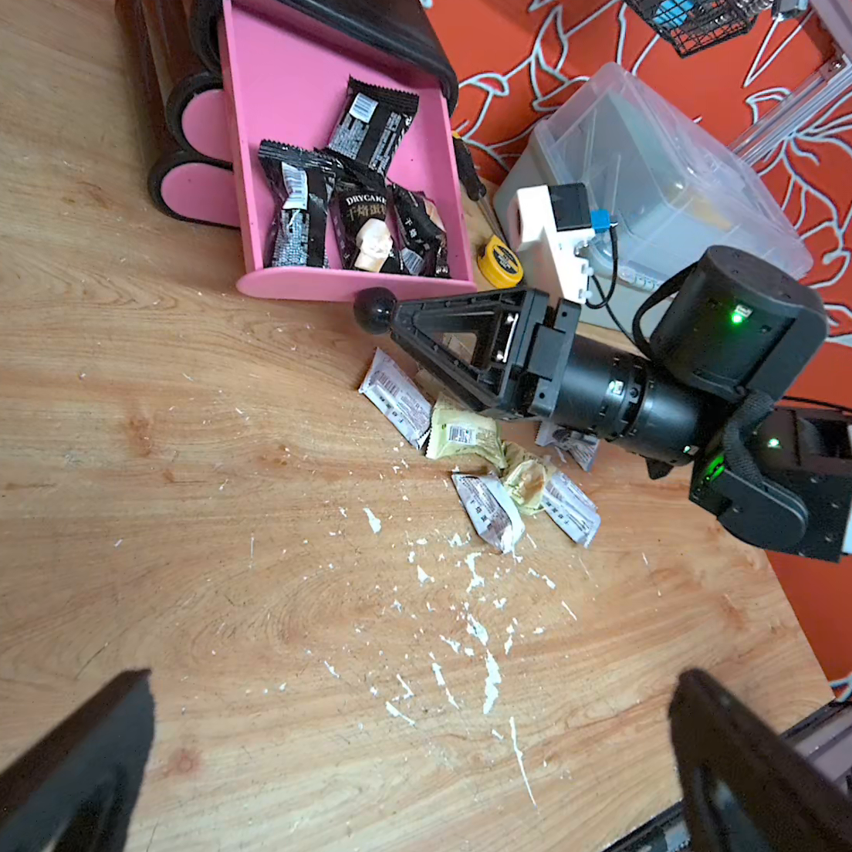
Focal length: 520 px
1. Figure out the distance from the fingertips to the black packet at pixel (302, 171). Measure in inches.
12 inches.
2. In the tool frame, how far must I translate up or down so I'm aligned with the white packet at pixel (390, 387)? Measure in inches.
4 inches down.
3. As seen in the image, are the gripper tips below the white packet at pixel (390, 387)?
Yes.
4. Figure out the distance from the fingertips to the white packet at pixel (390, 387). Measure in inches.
13 inches.
